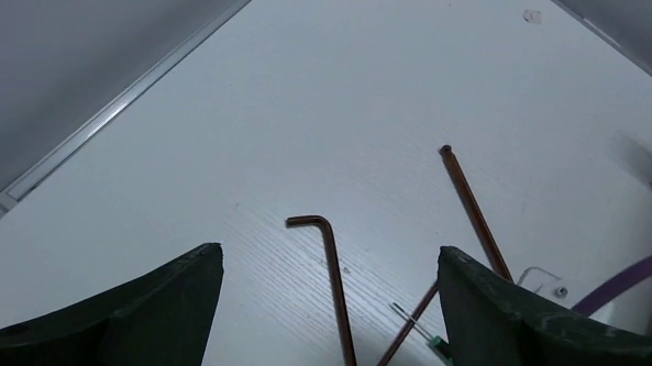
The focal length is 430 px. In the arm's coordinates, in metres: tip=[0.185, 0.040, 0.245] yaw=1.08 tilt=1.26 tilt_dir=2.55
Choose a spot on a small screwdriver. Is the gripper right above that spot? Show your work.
Small screwdriver: at (438, 345)
Spot straight below the gripper: (258, 322)
Gap right in the picture ≈ 0.159 m
Gap up in the picture ≈ -0.018 m
Picture right, in the arm's axes = (cos(yaw), sin(yaw)) = (cos(1.08), sin(1.08)) = (0.471, 0.882)
Picture up, in the arm's axes = (-sin(yaw), cos(yaw)) = (-0.882, 0.471)
Move = gap right · picture right + gap up · picture up = 0.159 · (0.471, 0.882) + (-0.018) · (-0.882, 0.471) = (0.091, 0.132) m
Goal = tip + move = (0.185, 0.040) + (0.091, 0.132) = (0.276, 0.172) m
Distance to move = √(0.091² + 0.132²) = 0.160 m
Lined up (within 0.02 m)? 0.160 ≥ 0.02, so no
